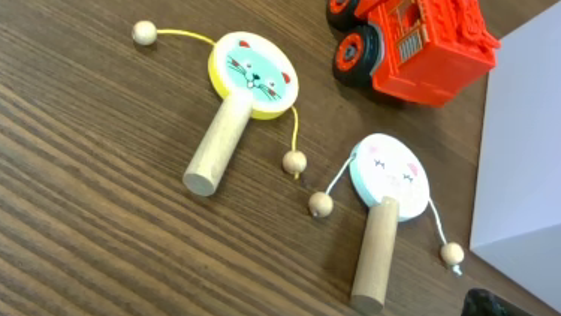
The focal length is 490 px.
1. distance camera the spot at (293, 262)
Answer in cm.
22.9 centimeters
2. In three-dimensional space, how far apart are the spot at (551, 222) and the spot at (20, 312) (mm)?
242 millimeters
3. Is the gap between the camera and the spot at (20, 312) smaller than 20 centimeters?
yes
